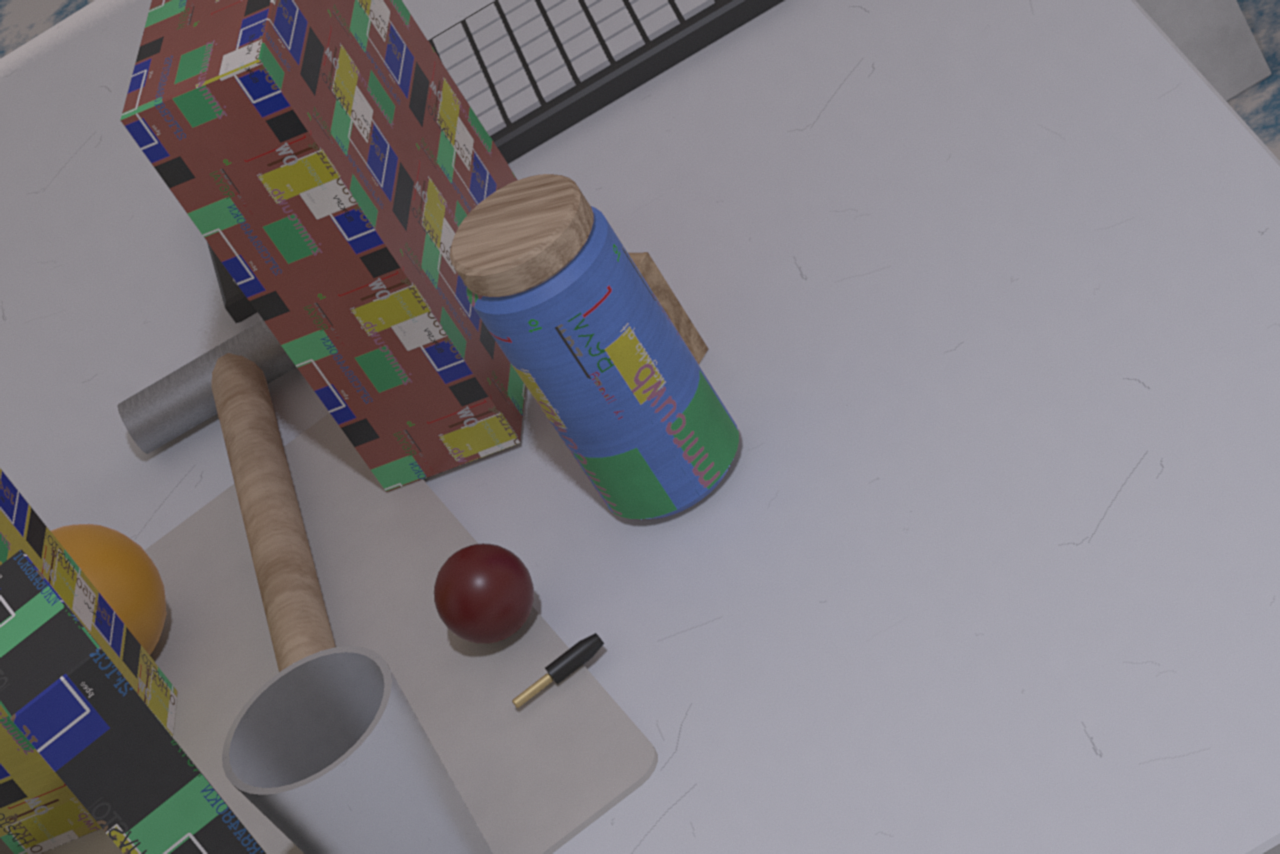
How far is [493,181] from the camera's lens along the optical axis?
1.667 meters

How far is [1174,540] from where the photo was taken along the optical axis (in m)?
1.349

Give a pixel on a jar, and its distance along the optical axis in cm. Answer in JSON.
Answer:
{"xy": [594, 347], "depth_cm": 144.8}

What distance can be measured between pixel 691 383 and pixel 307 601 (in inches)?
7.43

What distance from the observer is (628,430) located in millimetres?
1471

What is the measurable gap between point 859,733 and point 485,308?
0.229 metres

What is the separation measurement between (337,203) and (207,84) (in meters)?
0.074

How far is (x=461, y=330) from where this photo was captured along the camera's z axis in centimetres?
157.0

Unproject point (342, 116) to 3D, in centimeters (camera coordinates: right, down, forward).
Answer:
(-12.1, -12.7, 152.9)

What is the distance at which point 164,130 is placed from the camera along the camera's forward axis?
1.493m

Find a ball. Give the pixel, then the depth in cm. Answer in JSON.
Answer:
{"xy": [483, 593], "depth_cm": 146.7}

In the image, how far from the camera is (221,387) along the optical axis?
1690 mm

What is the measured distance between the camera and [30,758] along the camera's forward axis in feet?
4.935

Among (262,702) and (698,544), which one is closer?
(262,702)

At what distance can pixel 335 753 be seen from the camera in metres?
1.388

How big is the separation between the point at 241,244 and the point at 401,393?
0.322 feet

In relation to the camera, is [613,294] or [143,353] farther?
[143,353]

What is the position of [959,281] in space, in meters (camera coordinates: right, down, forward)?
(0.130, -0.059, 1.528)

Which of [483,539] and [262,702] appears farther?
[483,539]
